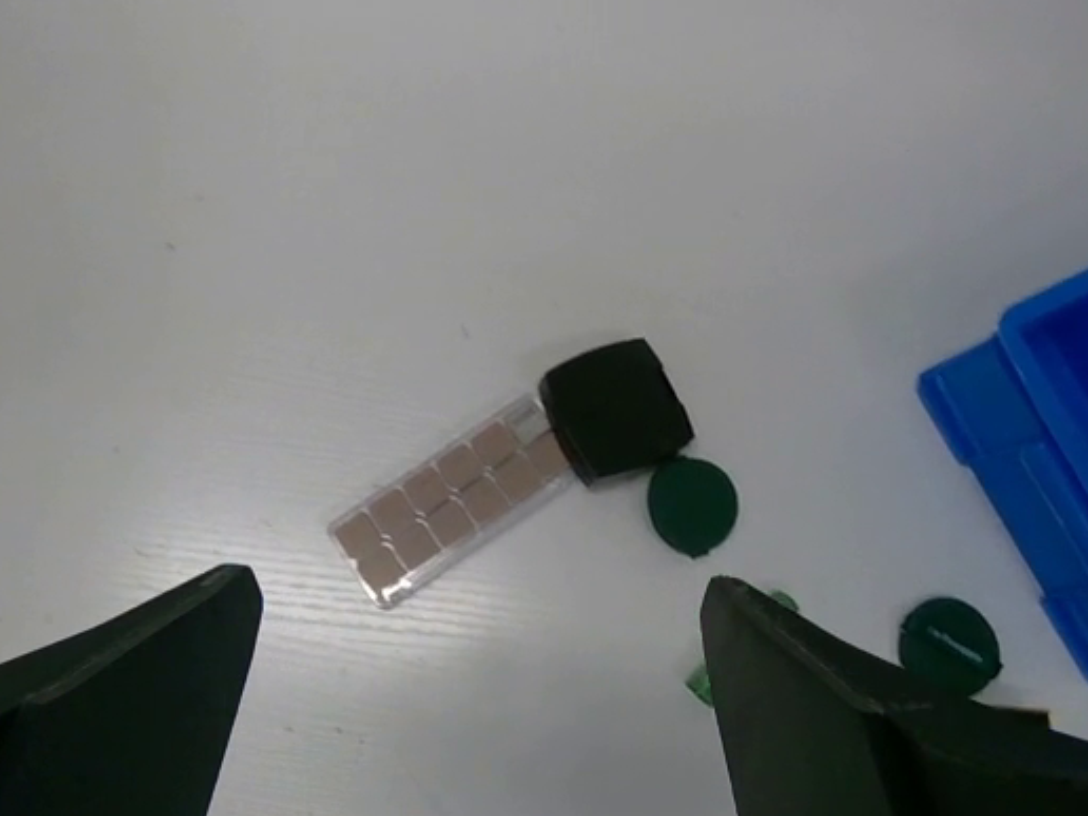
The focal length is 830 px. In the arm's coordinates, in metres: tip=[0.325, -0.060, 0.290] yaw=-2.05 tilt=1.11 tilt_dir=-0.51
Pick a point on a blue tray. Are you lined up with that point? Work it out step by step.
Blue tray: at (1059, 467)
Going straight down, the gripper lands at: (459, 651)
Offset right in the image ≈ 0.271 m
Offset up in the image ≈ 0.082 m
Image right, in the arm's axes = (cos(yaw), sin(yaw)) = (cos(-2.05), sin(-2.05)) = (-0.461, -0.887)
Image up, in the arm's axes = (-sin(yaw), cos(yaw)) = (0.887, -0.461)
Move = offset right · image right + offset up · image up = 0.271 · (-0.461, -0.887) + 0.082 · (0.887, -0.461) = (-0.052, -0.278) m
New position = tip + move = (0.325, -0.060) + (-0.052, -0.278) = (0.273, -0.338) m
Length of the move = √((-0.052)² + (-0.278)²) = 0.283 m
Lined up (within 0.02 m)? 0.283 ≥ 0.02, so no
